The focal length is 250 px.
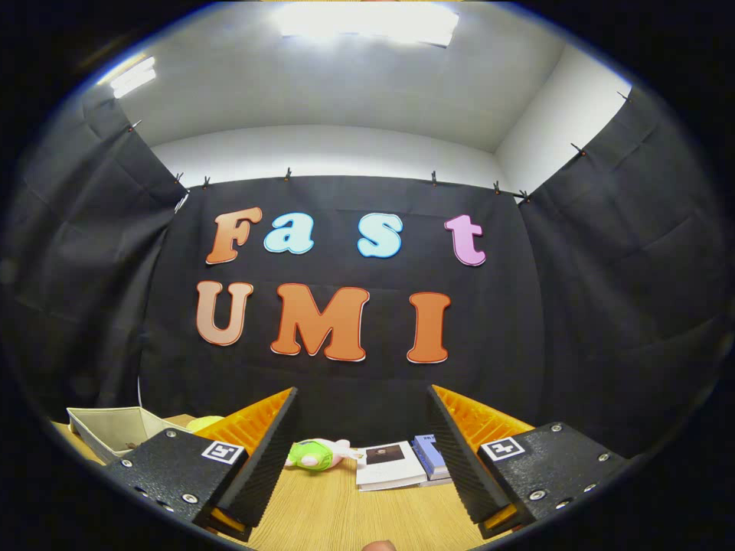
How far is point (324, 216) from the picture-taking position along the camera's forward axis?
114.0 centimetres

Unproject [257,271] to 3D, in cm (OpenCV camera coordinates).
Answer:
(-47.6, -2.4, 101.9)

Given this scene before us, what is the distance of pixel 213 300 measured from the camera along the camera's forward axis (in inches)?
37.77

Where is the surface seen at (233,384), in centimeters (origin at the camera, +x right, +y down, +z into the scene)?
(-53.6, 49.3, 80.8)

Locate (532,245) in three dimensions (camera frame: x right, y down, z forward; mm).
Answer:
(846, -187, 1084)

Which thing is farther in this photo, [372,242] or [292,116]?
[292,116]

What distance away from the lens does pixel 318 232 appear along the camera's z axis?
1.100m

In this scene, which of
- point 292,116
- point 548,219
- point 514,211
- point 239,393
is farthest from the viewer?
point 292,116

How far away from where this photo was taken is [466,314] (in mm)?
958

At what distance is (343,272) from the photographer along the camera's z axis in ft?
3.346

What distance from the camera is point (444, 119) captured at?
190.2 cm

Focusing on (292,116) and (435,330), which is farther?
(292,116)

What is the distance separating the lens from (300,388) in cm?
81.9

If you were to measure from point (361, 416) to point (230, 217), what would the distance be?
1.233 meters

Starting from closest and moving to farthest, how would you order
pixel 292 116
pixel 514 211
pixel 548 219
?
pixel 548 219 < pixel 514 211 < pixel 292 116

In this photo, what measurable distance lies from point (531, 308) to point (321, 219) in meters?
1.069

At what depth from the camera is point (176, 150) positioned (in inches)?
77.51

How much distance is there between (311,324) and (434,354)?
489 millimetres

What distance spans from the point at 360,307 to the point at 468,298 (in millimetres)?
453

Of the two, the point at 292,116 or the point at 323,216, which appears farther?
the point at 292,116

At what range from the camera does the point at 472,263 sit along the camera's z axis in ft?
3.431

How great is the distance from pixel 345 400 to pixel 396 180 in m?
1.217

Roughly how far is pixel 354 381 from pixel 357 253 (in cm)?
58.9
